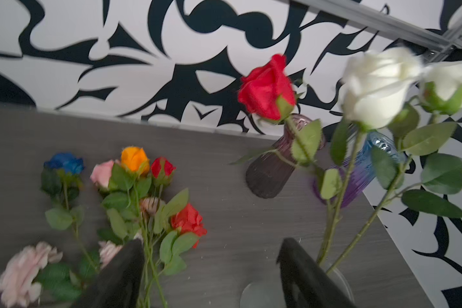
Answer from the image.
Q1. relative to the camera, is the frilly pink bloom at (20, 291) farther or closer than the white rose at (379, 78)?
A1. farther

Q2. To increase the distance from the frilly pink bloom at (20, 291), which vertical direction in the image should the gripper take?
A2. up

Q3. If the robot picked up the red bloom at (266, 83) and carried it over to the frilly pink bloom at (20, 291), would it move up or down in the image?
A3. down

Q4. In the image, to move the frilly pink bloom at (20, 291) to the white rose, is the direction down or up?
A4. up

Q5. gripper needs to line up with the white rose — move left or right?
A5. right

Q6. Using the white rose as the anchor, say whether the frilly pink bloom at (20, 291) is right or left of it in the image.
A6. left

